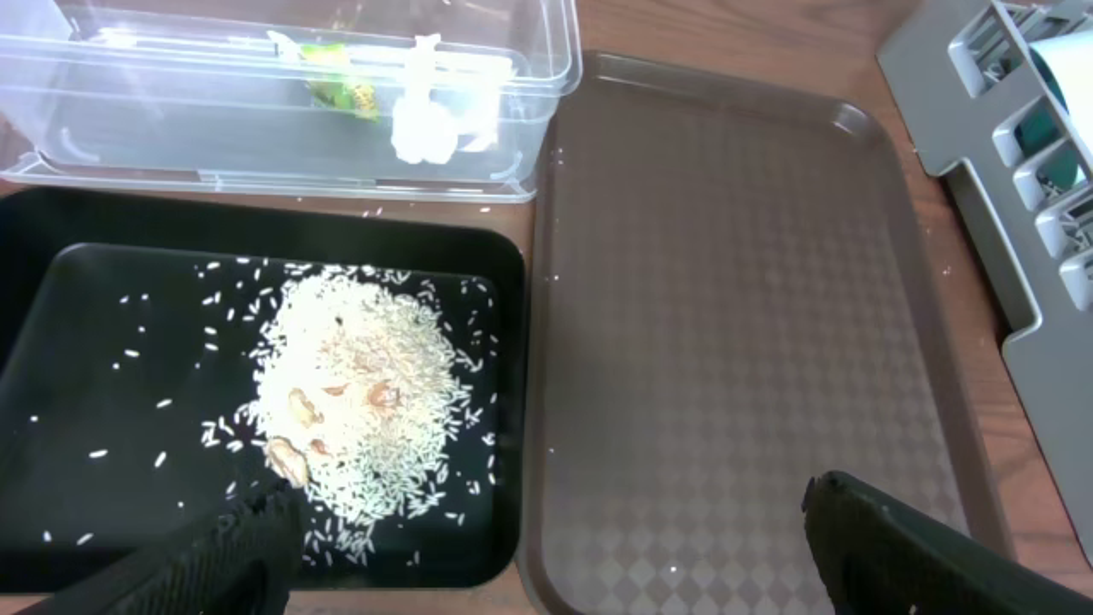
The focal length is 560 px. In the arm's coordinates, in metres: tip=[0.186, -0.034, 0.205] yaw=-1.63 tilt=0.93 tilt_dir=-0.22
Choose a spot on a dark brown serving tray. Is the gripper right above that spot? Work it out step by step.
Dark brown serving tray: at (745, 368)
Where the gripper would land: (460, 553)
Error right in the image ≈ 0.176 m
Error up in the image ≈ 0.113 m
Image right, in the arm's axes = (cos(yaw), sin(yaw)) = (cos(-1.63), sin(-1.63)) = (-0.059, -0.998)
Image up, in the arm's axes = (-sin(yaw), cos(yaw)) = (0.998, -0.059)
Move = error right × image right + error up × image up = 0.176 × (-0.059, -0.998) + 0.113 × (0.998, -0.059) = (0.102, -0.182) m
New position = tip + move = (0.186, -0.034) + (0.102, -0.182) = (0.288, -0.216) m
Distance to move = √(0.102² + (-0.182)²) = 0.209 m
Lined up (within 0.02 m)? 0.209 ≥ 0.02, so no
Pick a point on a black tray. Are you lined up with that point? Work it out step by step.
Black tray: at (96, 248)
Where the gripper would land: (460, 553)
Error right in the image ≈ -0.216 m
Error up in the image ≈ 0.155 m
Image right, in the arm's axes = (cos(yaw), sin(yaw)) = (cos(-1.63), sin(-1.63)) = (-0.059, -0.998)
Image up, in the arm's axes = (-sin(yaw), cos(yaw)) = (0.998, -0.059)
Move = error right × image right + error up × image up = -0.216 × (-0.059, -0.998) + 0.155 × (0.998, -0.059) = (0.167, 0.206) m
New position = tip + move = (0.186, -0.034) + (0.167, 0.206) = (0.353, 0.172) m
Distance to move = √(0.167² + 0.206²) = 0.265 m
Lined up (within 0.02 m)? 0.265 ≥ 0.02, so no
